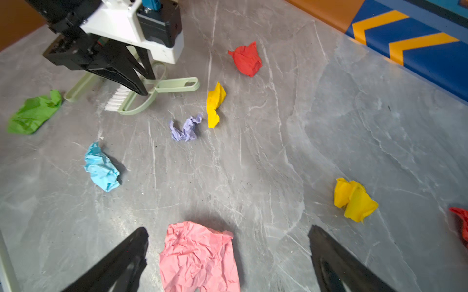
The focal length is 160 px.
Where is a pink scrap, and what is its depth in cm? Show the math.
Location: (197, 262)
Edges: (160, 256), (233, 256)
Apparent size = 233 - 160 = 73 px
Real size ≈ 9.5 cm
Distance = focal length · real size / apparent size = 160 · 9.5 / 73 = 20.8 cm
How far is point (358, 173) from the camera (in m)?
0.260
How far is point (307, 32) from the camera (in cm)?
37.0
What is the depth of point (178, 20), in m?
0.164
